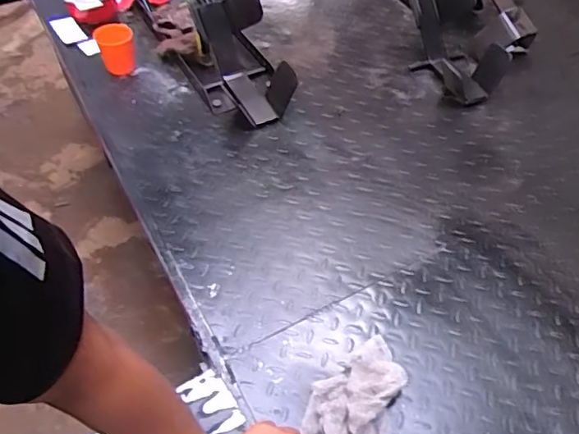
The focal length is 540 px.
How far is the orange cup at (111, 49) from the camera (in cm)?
115.2
